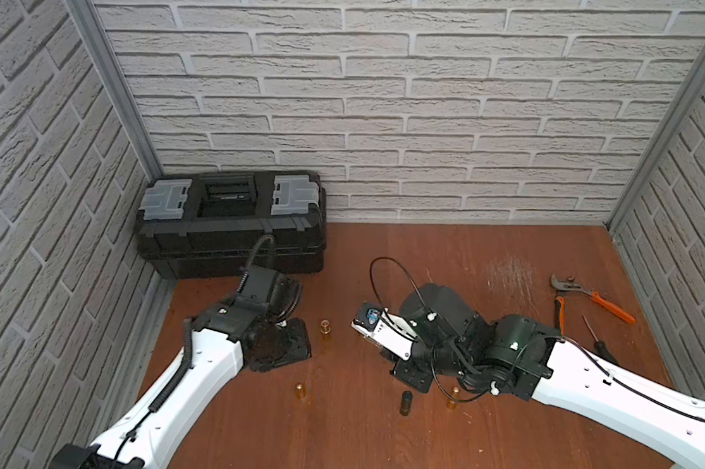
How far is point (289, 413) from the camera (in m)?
0.901
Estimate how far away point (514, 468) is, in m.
0.841
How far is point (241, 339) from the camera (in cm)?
56.4
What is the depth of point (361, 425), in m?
0.889
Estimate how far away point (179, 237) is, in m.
0.978
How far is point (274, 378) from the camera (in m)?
0.952
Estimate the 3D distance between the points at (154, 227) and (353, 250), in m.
0.470
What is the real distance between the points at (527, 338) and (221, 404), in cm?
65.7
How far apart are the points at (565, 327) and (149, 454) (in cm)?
87.5
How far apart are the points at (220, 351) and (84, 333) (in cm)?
51.0
